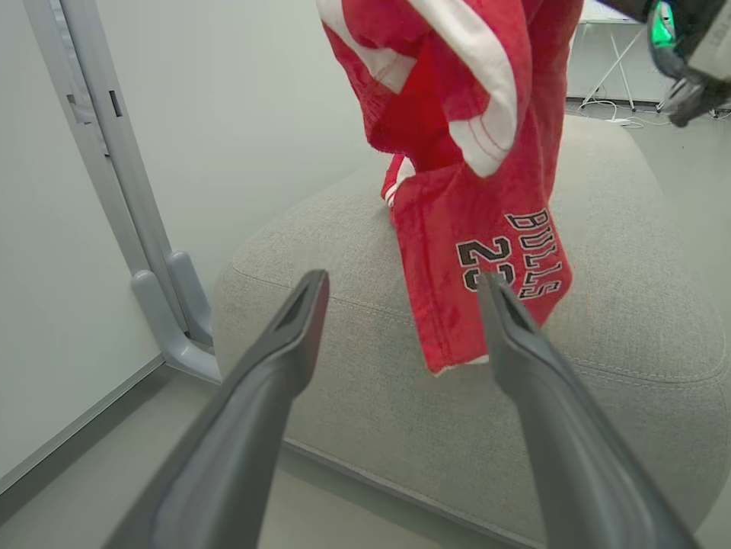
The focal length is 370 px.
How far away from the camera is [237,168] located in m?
0.75

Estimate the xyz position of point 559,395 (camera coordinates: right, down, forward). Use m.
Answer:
(0.036, 0.022, 0.067)

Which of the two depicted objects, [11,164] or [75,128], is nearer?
[11,164]

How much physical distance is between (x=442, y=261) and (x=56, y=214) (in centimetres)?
53.3

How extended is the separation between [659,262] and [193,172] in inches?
27.37

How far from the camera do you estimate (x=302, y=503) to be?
51.7 centimetres

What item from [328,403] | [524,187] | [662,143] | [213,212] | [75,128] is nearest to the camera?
[524,187]

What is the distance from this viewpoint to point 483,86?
0.438ft

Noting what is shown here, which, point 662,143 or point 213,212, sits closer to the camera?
point 213,212

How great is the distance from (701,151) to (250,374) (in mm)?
2784

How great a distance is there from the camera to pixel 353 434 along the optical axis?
1.300 ft

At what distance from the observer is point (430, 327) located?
0.781 ft

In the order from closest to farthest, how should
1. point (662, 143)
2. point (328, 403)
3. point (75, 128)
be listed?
point (328, 403) → point (75, 128) → point (662, 143)

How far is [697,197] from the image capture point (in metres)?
1.38

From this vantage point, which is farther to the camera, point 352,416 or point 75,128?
point 75,128

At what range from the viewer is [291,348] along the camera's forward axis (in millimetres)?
78

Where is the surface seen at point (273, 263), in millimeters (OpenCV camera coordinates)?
(-101, -12, 421)

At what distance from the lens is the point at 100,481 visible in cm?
56.1

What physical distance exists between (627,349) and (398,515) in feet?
1.24

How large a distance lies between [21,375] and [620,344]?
0.69 meters

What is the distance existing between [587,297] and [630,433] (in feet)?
0.36

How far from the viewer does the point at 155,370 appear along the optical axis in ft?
2.45

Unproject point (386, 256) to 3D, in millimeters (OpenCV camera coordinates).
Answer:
(23, -19, 388)
